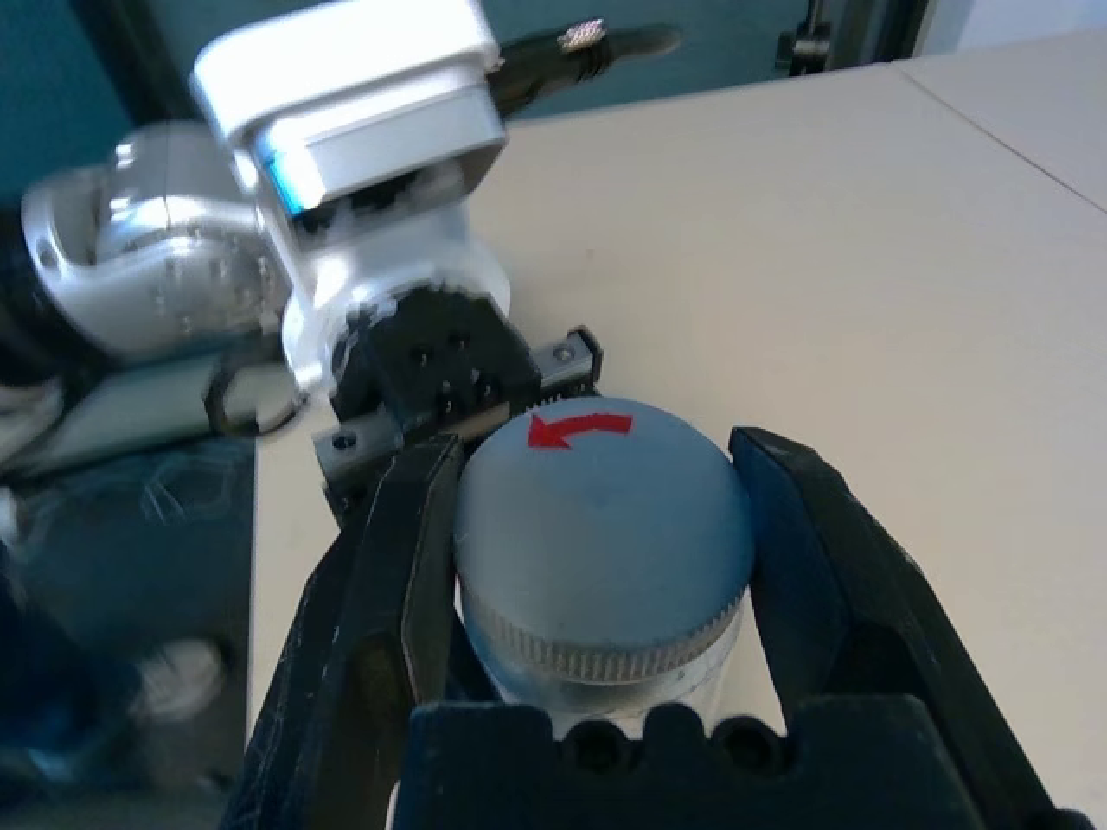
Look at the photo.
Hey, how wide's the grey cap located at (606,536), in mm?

around 47 millimeters

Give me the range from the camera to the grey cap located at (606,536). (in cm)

around 10.8 centimeters

